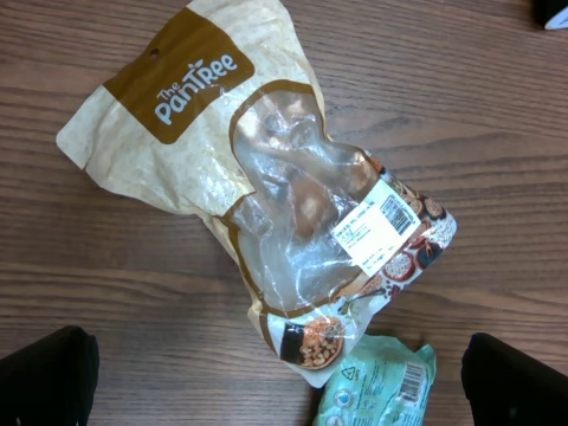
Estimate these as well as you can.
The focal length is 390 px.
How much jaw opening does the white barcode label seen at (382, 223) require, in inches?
about 1.8 in
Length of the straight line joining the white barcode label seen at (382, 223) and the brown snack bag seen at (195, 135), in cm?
about 12.0 cm
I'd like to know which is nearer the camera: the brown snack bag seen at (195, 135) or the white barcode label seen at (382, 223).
the brown snack bag
